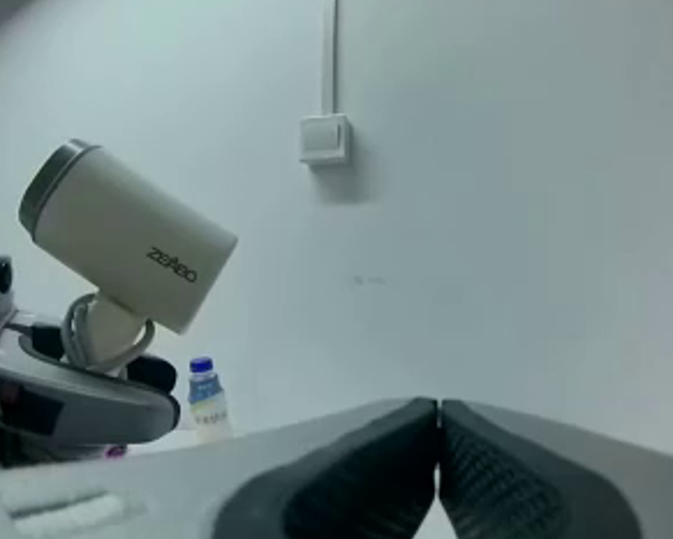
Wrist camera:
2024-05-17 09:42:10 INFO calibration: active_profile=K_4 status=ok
the depth at point (x=211, y=121)? Round it. Reply in plain English.
Somewhere near 30 inches.

Point (x=426, y=371) or the point at (x=130, y=241), which one's closer? Reply in plain English.
The point at (x=130, y=241) is the nearer one.

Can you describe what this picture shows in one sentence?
A dark two-fingered gripper points toward a pale wall with a switch on it, with a cream cylindrical device on a stand and a small bottle off to the left.

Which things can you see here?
Gripper fingers, cream cylindrical device, bottle, wall switch, wall

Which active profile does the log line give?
K_4

Depth to point (x=403, y=496), please. Round it. Reply in plain English.
Its depth is about 4 inches.

I'm trying to figure out how much farther back point (x=380, y=1) is than point (x=655, y=276). Any idea? Round it. Reply in plain English.
Point (x=380, y=1) is farther by 5 inches.

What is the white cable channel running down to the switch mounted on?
Wall

